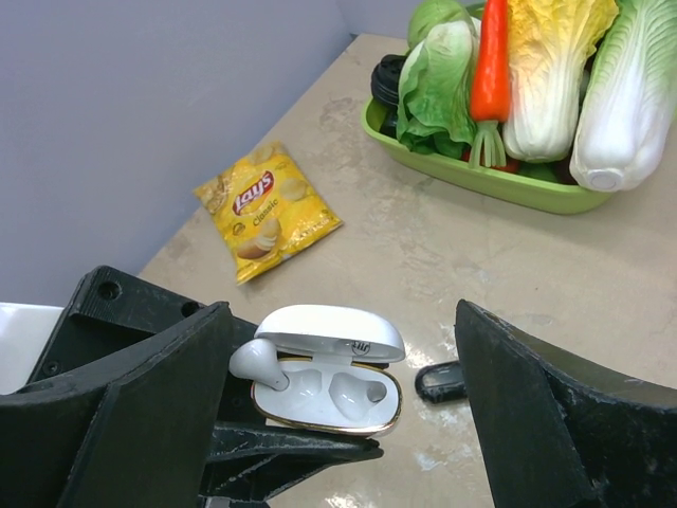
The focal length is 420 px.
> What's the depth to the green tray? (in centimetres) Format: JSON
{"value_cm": 49.7}
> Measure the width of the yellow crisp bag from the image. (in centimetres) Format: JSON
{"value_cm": 16.4}
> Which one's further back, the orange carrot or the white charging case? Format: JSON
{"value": "orange carrot"}
